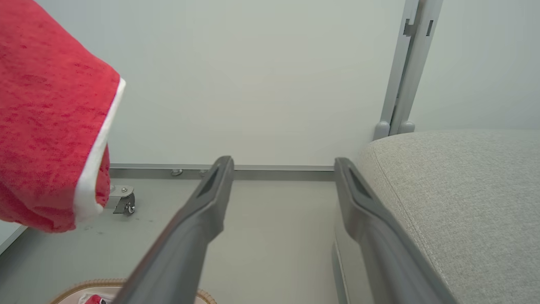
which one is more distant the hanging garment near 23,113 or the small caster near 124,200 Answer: small caster
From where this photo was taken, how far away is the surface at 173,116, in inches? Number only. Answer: 28.9
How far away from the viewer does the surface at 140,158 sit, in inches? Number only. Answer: 32.4
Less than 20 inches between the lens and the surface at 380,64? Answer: No
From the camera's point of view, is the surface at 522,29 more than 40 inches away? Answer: No
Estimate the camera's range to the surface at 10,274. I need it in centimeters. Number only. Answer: 60.2
